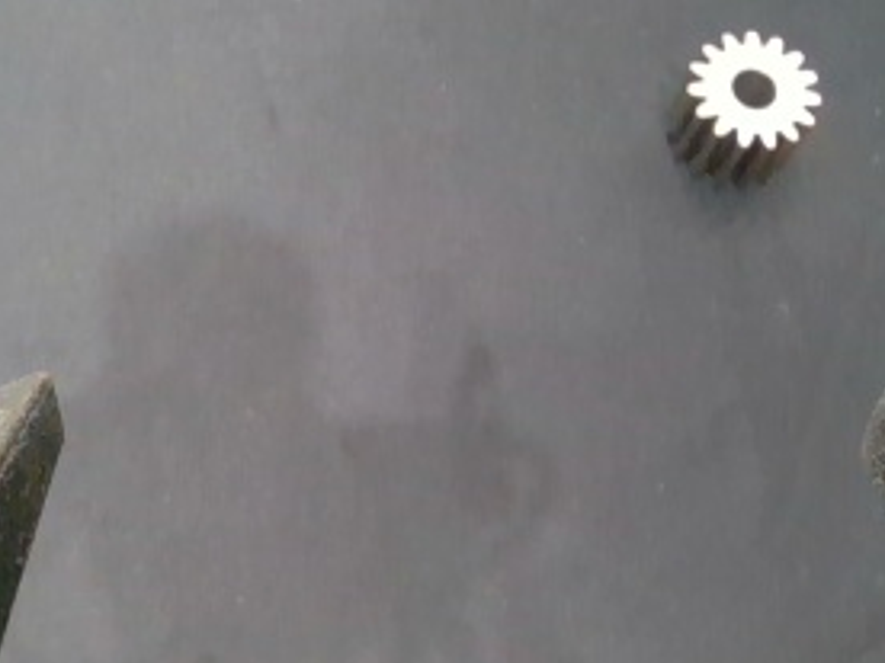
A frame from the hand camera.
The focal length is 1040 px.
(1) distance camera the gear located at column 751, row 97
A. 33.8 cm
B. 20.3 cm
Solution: A. 33.8 cm
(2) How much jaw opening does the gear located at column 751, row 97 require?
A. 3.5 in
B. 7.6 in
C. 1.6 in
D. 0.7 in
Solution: C. 1.6 in
